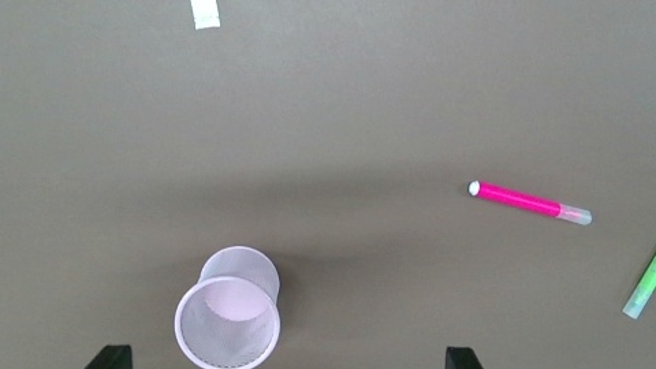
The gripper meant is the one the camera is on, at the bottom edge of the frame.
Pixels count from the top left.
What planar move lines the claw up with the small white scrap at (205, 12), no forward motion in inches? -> 4.1 inches to the left and 6.7 inches up
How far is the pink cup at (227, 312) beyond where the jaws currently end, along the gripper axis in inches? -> About 14.4 inches
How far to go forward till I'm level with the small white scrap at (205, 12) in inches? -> About 14.1 inches
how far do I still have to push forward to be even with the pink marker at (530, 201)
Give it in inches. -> About 14.7 inches
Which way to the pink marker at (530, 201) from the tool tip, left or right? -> Right
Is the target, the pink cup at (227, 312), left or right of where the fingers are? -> Left
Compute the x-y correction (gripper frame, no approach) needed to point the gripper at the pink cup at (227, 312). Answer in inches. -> 3.5 inches to the left and 5.0 inches down
